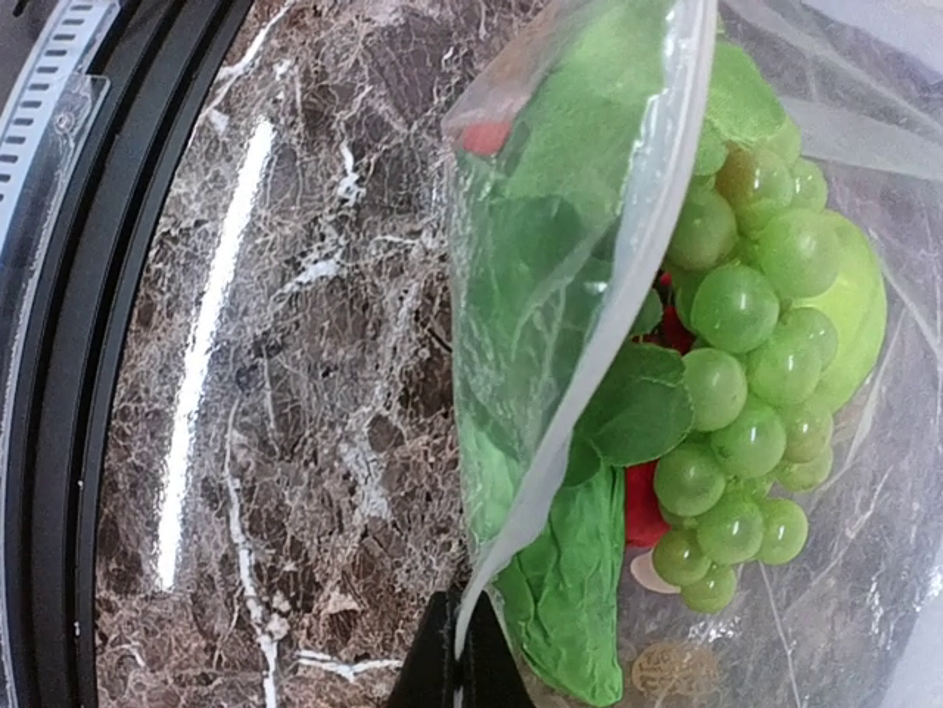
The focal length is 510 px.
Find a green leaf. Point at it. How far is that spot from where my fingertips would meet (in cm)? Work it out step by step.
Where the fingertips would meet: at (459, 611), depth: about 9.4 cm
Green leaf: at (640, 413), depth: about 9.0 cm
Ahead = object depth - fingertip depth = 9.0 - 9.4 = -0.4 cm
Right of the fingertips: about 3.4 cm
Down from the fingertips: about -4.1 cm
Straight-line distance = sqrt(ahead^2 + right^2 + down^2) = sqrt((-0.4)^2 + 3.4^2 + (-4.1)^2) = 5.3 cm
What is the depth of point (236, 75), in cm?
21.0
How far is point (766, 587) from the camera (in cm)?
27.0
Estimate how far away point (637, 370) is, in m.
0.090
